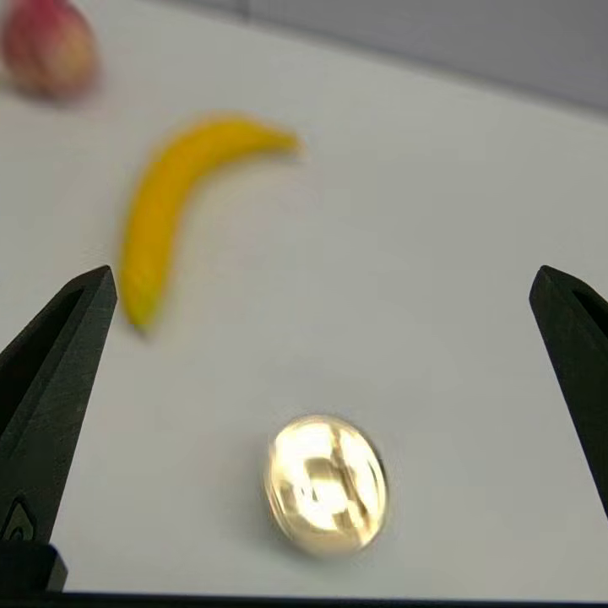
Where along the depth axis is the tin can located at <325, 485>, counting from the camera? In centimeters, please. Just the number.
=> 28.7
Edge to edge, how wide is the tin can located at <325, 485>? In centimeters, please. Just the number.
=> 6.5
